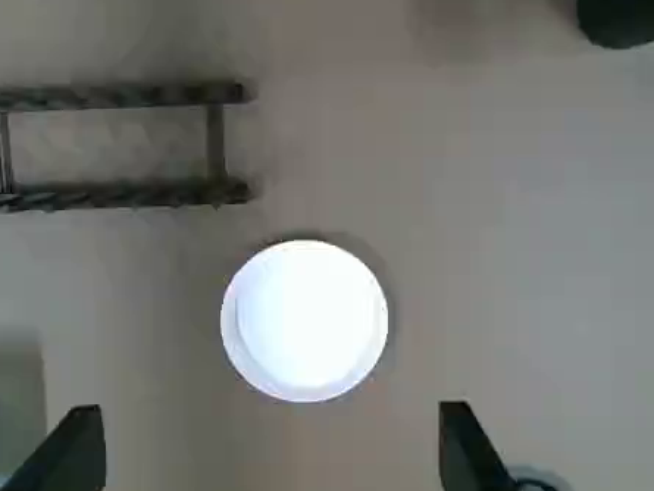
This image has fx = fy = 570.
The z-distance from the camera to the surface at (456,9) is 59 cm.
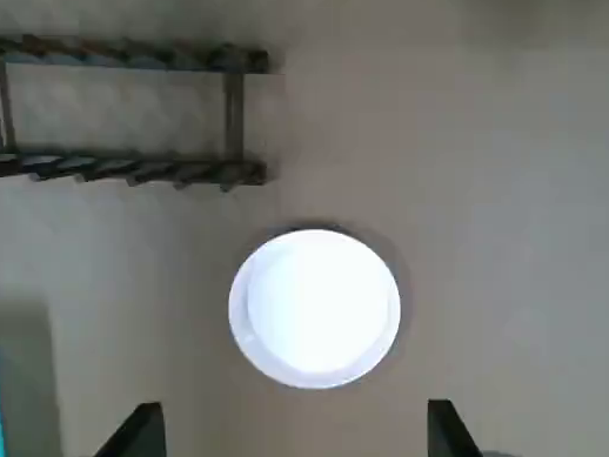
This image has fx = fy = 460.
The z-distance from the camera to the surface at (557,423) is 52 cm.
